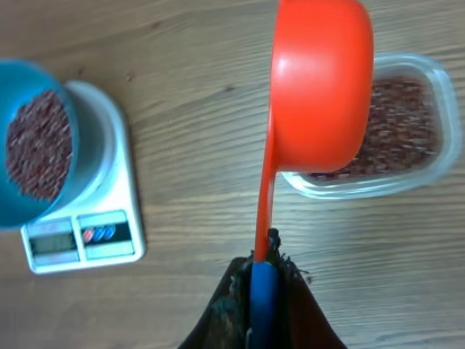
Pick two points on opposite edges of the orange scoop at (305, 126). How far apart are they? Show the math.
Actual size ≈ 2.9 cm
Opposite edges: (268, 123), (363, 132)
Size in the image = √((363 − 268)² + (132 − 123)²) = 95 px
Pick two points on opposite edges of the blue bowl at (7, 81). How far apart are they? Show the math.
Actual size ≈ 16.8 cm
Opposite edges: (6, 60), (6, 228)
Size in the image = 228 − 60 = 168 px
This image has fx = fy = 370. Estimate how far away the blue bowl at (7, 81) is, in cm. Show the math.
Distance from the camera = focal length × actual size / size in the image = 370 × 16.8 / 168 = 37.0 cm
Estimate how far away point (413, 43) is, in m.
0.39
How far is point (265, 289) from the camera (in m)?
0.07
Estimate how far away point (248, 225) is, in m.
0.41
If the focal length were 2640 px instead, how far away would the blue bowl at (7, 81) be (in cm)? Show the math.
Distance from the camera = focal length × actual size / size in the image = 2640 × 16.8 / 168 = 264.0 cm
